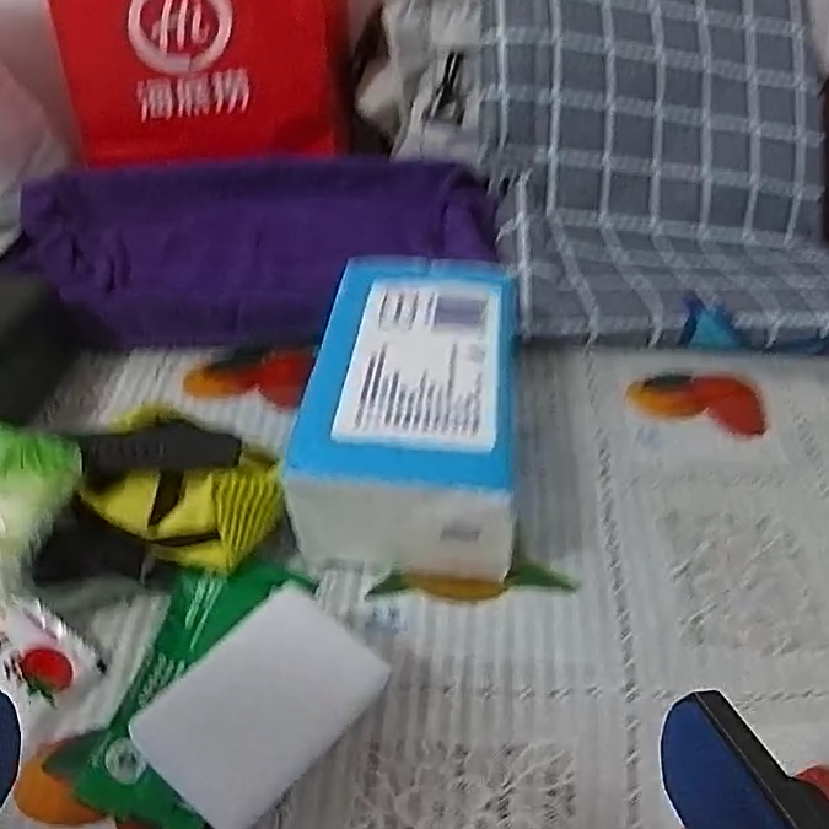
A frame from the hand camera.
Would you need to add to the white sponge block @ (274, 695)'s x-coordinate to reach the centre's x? yes
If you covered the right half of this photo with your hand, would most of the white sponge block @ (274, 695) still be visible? yes
